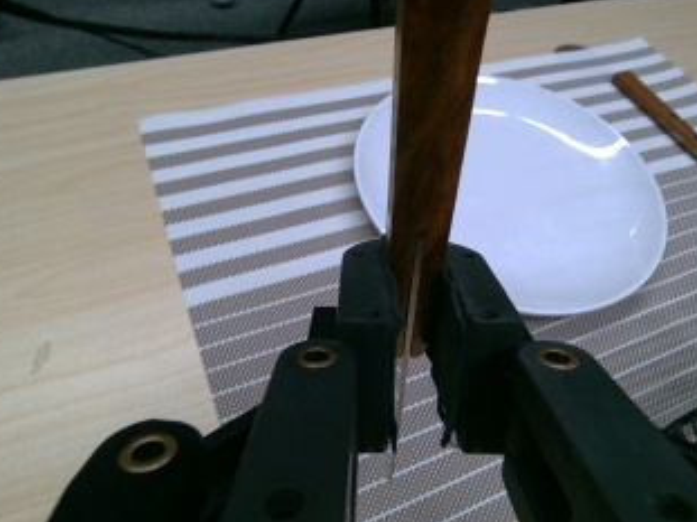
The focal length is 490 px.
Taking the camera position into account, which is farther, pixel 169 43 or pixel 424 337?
pixel 169 43

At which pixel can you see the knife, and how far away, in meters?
[438,126], 0.071 meters

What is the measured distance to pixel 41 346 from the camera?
239 millimetres

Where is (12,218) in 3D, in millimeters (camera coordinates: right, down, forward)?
(-188, -24, 279)

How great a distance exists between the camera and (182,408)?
228 millimetres

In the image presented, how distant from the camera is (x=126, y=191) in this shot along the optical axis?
0.296 meters

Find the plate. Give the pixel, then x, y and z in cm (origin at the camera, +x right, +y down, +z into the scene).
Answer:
(568, 202), at (14.4, -3.8, 31.2)

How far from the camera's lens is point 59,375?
0.762 ft

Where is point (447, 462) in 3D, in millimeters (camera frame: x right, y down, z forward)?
(46, 93, 223)

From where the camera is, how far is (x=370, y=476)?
0.217 meters

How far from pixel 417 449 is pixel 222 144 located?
0.733 ft

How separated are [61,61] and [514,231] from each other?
144.3cm

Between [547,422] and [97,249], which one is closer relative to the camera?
[547,422]

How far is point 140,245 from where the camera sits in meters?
0.275

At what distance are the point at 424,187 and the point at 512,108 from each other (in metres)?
0.313

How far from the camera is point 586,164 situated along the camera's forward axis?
0.332m

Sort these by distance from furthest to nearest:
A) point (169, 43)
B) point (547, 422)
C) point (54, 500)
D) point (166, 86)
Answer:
point (169, 43) → point (166, 86) → point (54, 500) → point (547, 422)

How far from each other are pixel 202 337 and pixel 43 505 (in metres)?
0.092

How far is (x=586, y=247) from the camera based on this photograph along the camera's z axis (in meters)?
0.292
